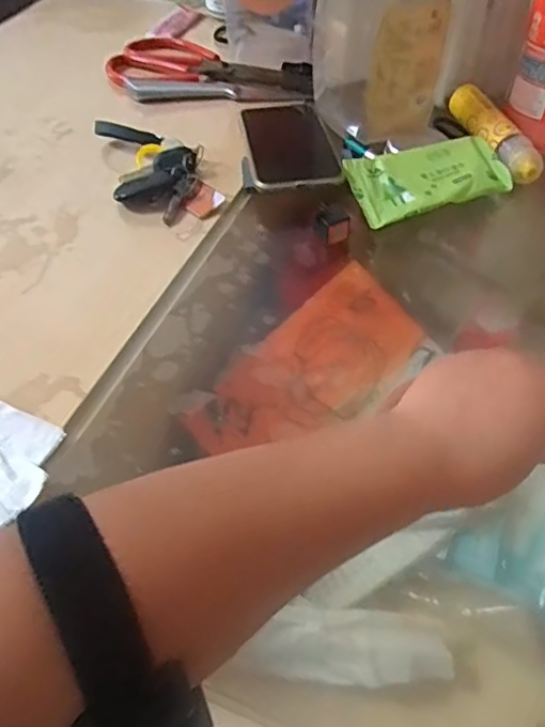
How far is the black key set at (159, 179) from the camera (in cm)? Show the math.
Endpoints: (95, 122), (223, 203)
Actual span ≈ 13.5 cm
Apparent span = √((223 − 95)² + (203 − 122)²) = 151 px
Focal length ≈ 600 px
Distance = focal length × actual span / apparent span = 600 × 13.5 / 151 = 53.6 cm
